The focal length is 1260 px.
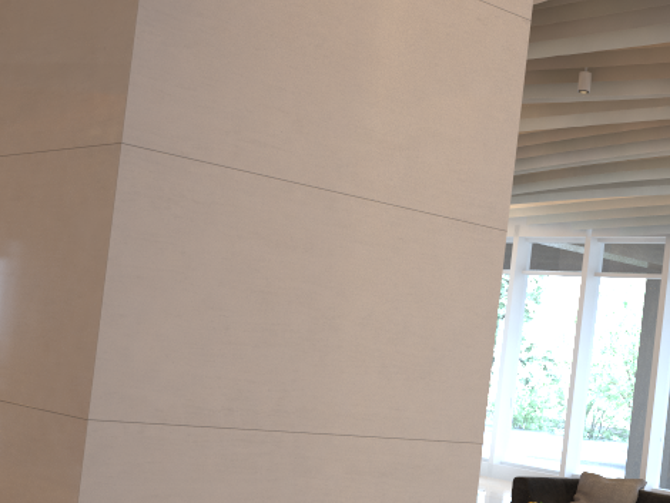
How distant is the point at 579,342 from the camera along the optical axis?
16946mm

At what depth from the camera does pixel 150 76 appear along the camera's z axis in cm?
297

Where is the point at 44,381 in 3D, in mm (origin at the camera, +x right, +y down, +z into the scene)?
(-682, 310, 3064)

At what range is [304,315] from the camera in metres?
3.24

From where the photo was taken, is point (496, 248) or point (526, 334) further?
point (526, 334)

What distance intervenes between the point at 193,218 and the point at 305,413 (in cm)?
59

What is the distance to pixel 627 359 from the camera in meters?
16.5

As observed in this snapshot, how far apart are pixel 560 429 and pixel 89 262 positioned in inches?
589

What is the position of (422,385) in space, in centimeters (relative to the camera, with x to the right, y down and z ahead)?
(24, 37, 348)

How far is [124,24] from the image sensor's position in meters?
2.99

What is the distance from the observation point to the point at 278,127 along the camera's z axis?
3.19 m

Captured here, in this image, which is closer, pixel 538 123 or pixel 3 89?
pixel 3 89

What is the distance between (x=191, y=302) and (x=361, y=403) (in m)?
0.59

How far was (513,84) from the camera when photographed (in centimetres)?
369

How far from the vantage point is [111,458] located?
2.91 meters

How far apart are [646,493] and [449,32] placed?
321 inches

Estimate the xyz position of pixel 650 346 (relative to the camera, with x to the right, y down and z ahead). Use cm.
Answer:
(414, 124, 1625)

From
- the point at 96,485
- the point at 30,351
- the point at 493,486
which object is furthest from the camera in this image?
the point at 493,486

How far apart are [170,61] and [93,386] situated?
77 cm

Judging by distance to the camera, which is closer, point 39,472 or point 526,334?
point 39,472

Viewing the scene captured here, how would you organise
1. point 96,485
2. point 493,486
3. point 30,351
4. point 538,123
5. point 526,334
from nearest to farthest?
point 96,485 < point 30,351 < point 538,123 < point 493,486 < point 526,334

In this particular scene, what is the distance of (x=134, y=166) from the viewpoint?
9.67 ft

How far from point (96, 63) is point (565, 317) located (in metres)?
15.0
